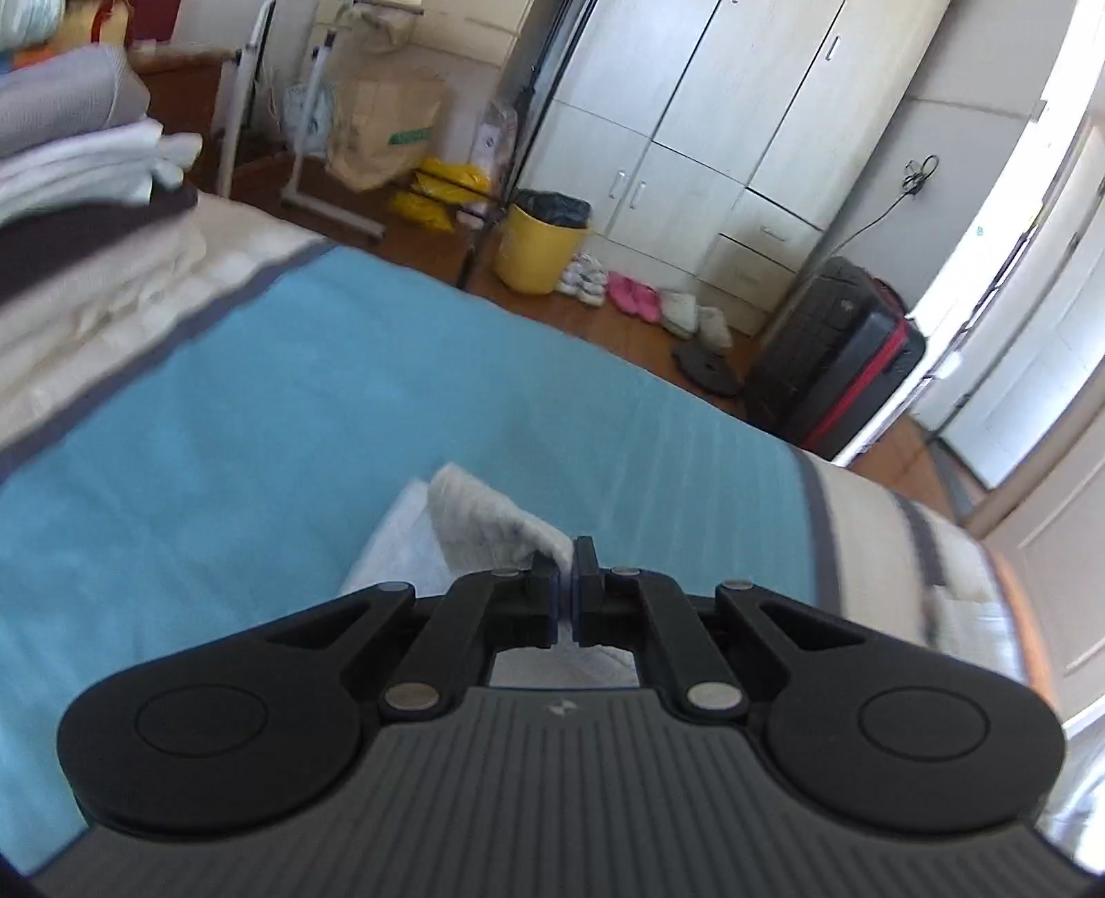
Q1. Please work out how wide the yellow bin is. Use cm. Number only.
A1. 19.1

Q2. What's the z-distance of the dark suitcase from the camera? Use cm. Number only.
A2. 95.0

Q3. how far is the dark suitcase @ [846, 347] from the yellow bin @ [535, 251] in real life
Use cm. Number only.
A3. 82.2

Q4. Camera distance of the yellow bin? Use cm. Number only.
A4. 132.6

